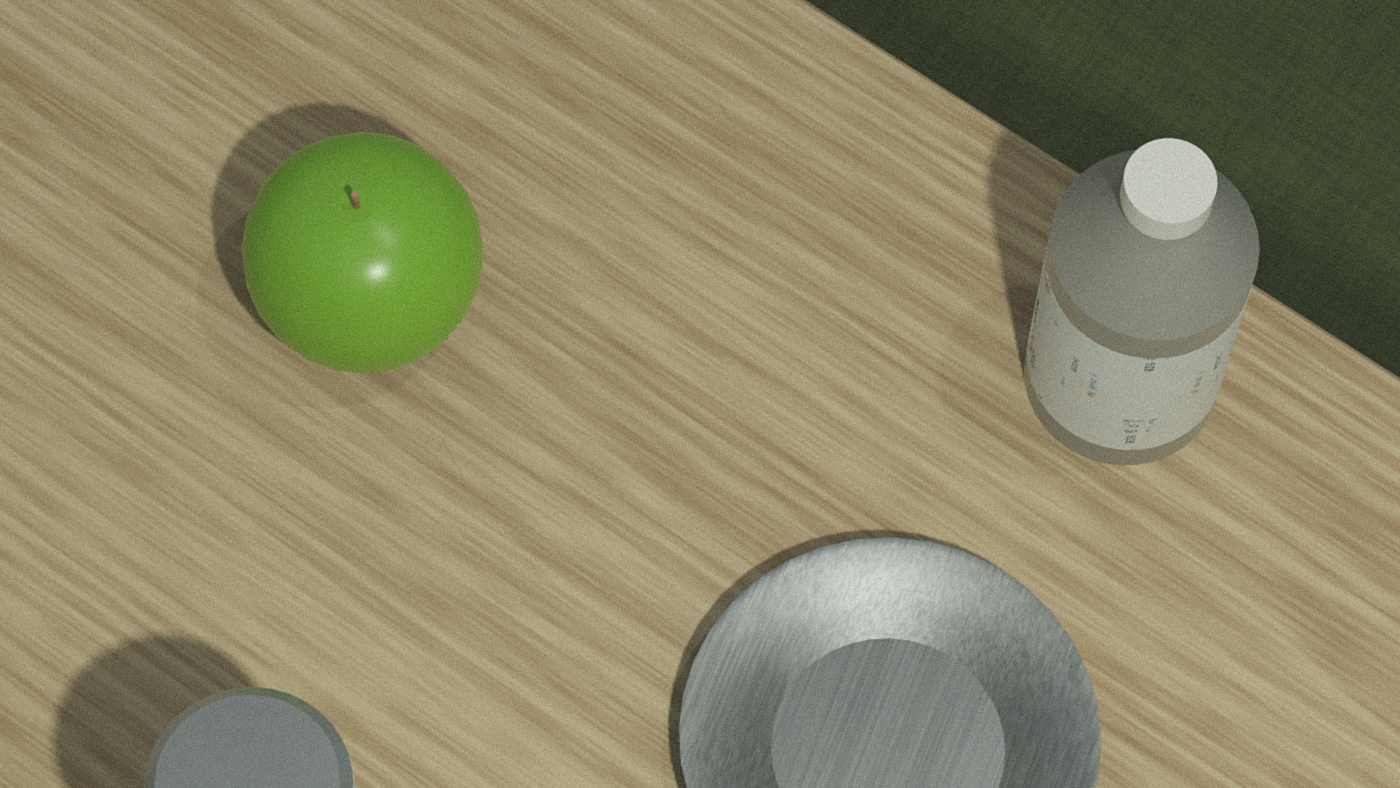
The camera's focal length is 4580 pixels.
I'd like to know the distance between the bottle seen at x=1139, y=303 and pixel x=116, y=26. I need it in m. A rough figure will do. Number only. 0.4
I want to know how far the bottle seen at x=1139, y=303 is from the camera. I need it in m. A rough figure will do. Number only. 1.5
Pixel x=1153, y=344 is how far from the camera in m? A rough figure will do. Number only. 1.5
